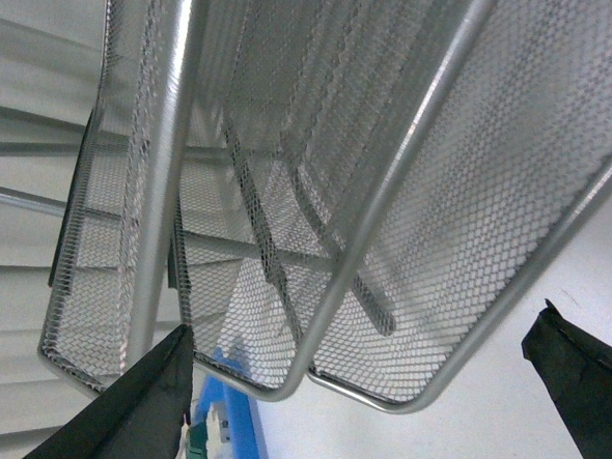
- the spot at (x=67, y=240) range from camera: 216 mm
- distance from camera to the spot at (x=76, y=187): 253 mm
- est. distance the spot at (x=67, y=240) to the spot at (x=76, y=187): 51 mm
- distance from the spot at (x=45, y=353) to the spot at (x=96, y=318): 23 mm
- the spot at (x=96, y=318) observed depth: 182 mm
- camera distance difference the spot at (x=315, y=331) vs the spot at (x=205, y=7): 58 mm
- farther item, the spot at (x=82, y=189) vs the spot at (x=45, y=353): The spot at (x=82, y=189)
- the spot at (x=315, y=331) / the spot at (x=82, y=189) distance: 188 mm
